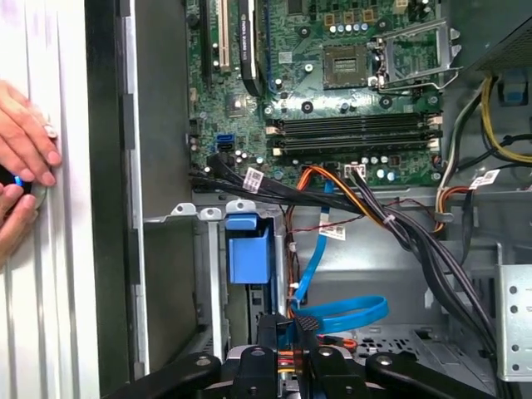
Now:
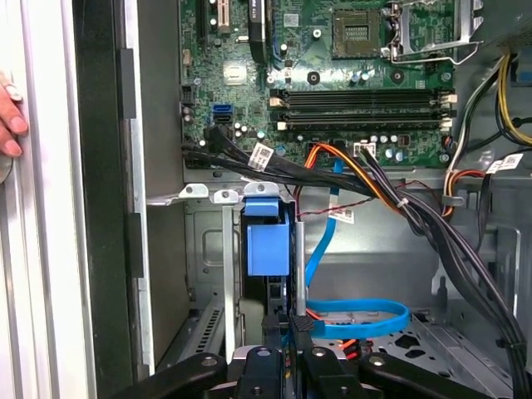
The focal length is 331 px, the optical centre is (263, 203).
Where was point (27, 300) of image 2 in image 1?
[55, 315]
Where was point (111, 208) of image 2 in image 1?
[113, 224]
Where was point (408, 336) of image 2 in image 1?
[407, 352]
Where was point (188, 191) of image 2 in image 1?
[179, 210]
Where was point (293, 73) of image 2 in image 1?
[289, 104]
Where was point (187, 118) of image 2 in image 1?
[193, 147]
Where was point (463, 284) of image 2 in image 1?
[443, 296]
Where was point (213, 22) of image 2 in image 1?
[215, 63]
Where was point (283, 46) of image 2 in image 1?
[278, 81]
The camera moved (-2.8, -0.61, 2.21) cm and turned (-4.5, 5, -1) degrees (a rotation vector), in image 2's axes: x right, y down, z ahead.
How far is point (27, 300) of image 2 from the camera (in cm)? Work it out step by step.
Same point in image 1: (55, 315)
Lens distortion: small
Without the rotation = (55, 315) rotated by (4.5, -5, 1) degrees = (16, 289)
Disparity in x = 16 - 27 = -11 px
Pixels from centre = 16 - 263 = -247 px
Depth = (focal length * move right - pixels from centre * move ahead) / disparity = (331 * (-2.8) - (-247) * 2.21) / (-11) = (-926.8 - (-545.87)) / (-11) = -380.93 / (-11) = 34.6 cm
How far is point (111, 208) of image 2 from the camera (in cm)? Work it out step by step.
Same point in image 1: (113, 224)
Lens distortion: small
Without the rotation = (113, 224) rotated by (4.5, -5, 1) degrees = (77, 195)
Disparity in x = 77 - 111 = -34 px
Pixels from centre = 77 - 263 = -186 px
Depth = (focal length * move right - pixels from centre * move ahead) / disparity = (331 * (-2.8) - (-186) * 2.21) / (-34) = (-926.8 - (-411.06)) / (-34) = -515.74 / (-34) = 15.2 cm
